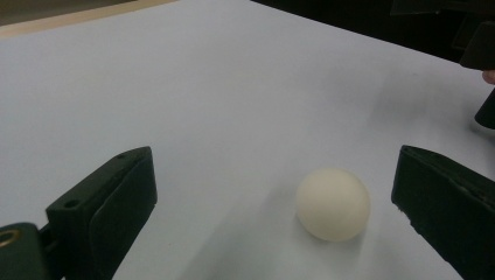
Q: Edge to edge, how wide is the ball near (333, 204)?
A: Best guess: 4.0 centimetres.
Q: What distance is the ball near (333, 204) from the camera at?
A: I'd say 13.5 centimetres.
